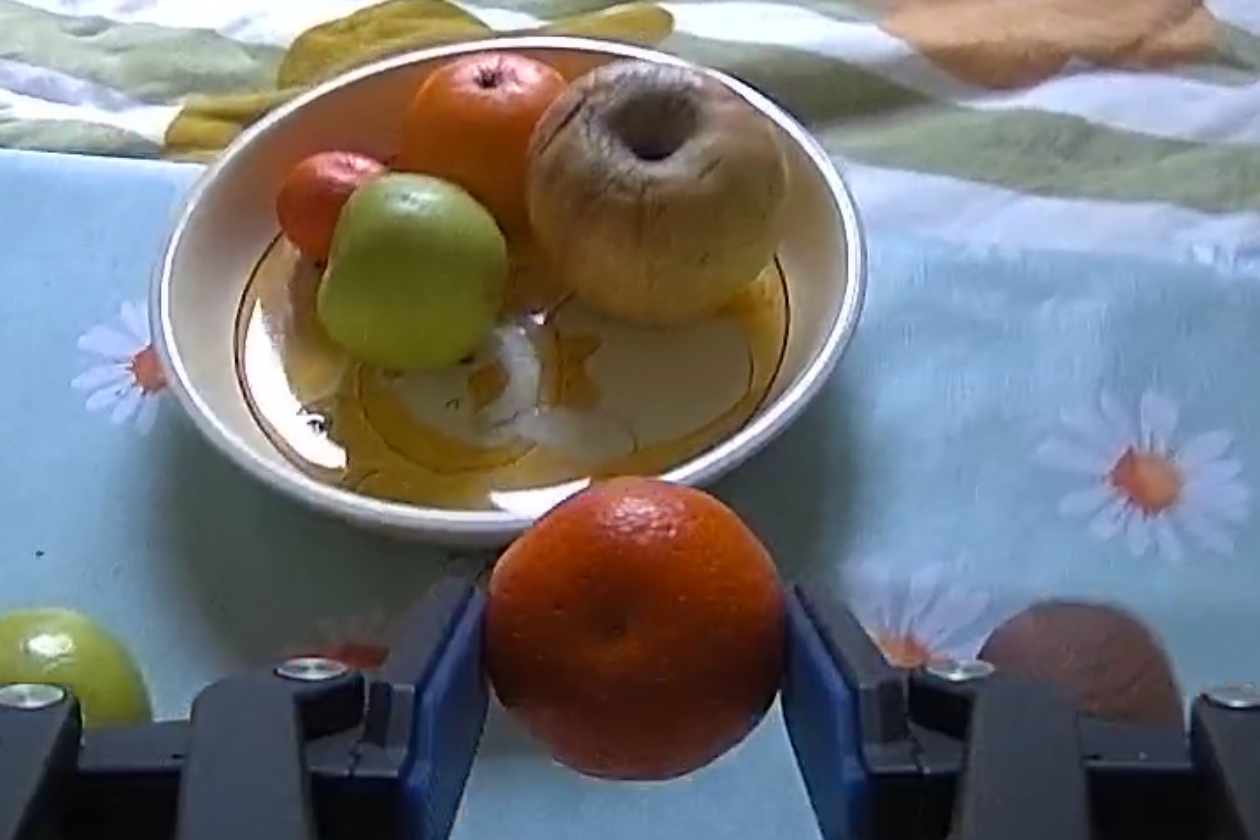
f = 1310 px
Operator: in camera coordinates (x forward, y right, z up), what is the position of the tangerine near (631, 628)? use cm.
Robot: (12.8, 0.1, -3.3)
